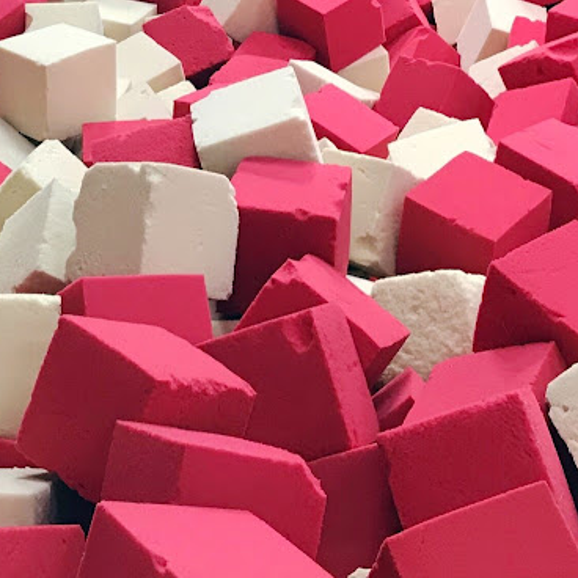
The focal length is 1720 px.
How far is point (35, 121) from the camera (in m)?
2.81
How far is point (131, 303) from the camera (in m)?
2.28
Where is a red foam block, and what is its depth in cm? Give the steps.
Pixel: (124, 395)
Edges: (24, 417), (234, 376)
Size in the image = √((234 - 24)² + (417 - 376)²) = 214 px
Physical size ≈ 26.6 cm
Distance = focal length · physical size / size in the image = 1720 · 26.6 / 214 = 213.8 cm
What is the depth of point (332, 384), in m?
2.21
